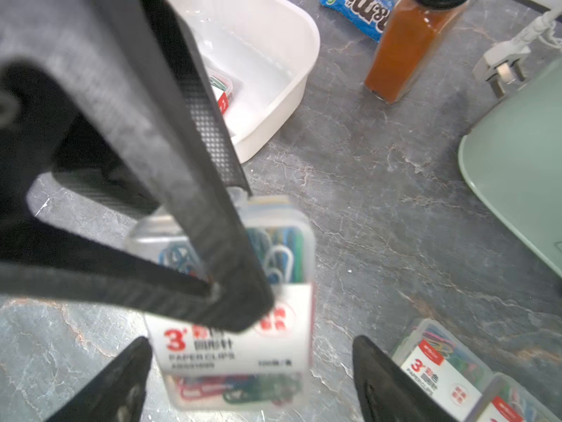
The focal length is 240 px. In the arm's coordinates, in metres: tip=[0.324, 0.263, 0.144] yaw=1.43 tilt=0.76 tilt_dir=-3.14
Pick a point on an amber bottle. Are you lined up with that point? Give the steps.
Amber bottle: pixel (421, 21)
Where the gripper would land if it went straight down: (253, 344)
Gap right in the picture ≈ 0.124 m
Gap up in the picture ≈ 0.204 m
Picture right, in the arm's axes = (cos(yaw), sin(yaw)) = (cos(1.43), sin(1.43)) = (0.140, 0.990)
Picture up, in the arm's axes = (-sin(yaw), cos(yaw)) = (-0.990, 0.140)
Move = gap right · picture right + gap up · picture up = 0.124 · (0.140, 0.990) + 0.204 · (-0.990, 0.140) = (-0.185, 0.151) m
Target = tip + move = (0.324, 0.263) + (-0.185, 0.151) = (0.139, 0.414) m
Length of the move = √((-0.185)² + 0.151²) = 0.239 m
Lined up (within 0.02 m)? 0.239 ≥ 0.02, so no
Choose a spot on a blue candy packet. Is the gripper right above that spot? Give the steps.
Blue candy packet: pixel (367, 13)
Where the gripper would land if it went straight down: (253, 344)
Gap right in the picture ≈ 0.116 m
Gap up in the picture ≈ 0.300 m
Picture right, in the arm's axes = (cos(yaw), sin(yaw)) = (cos(1.43), sin(1.43)) = (0.140, 0.990)
Picture up, in the arm's axes = (-sin(yaw), cos(yaw)) = (-0.990, 0.140)
Move = gap right · picture right + gap up · picture up = 0.116 · (0.140, 0.990) + 0.300 · (-0.990, 0.140) = (-0.281, 0.157) m
Target = tip + move = (0.324, 0.263) + (-0.281, 0.157) = (0.043, 0.420) m
Length of the move = √((-0.281)² + 0.157²) = 0.322 m
Lined up (within 0.02 m)? 0.322 ≥ 0.02, so no
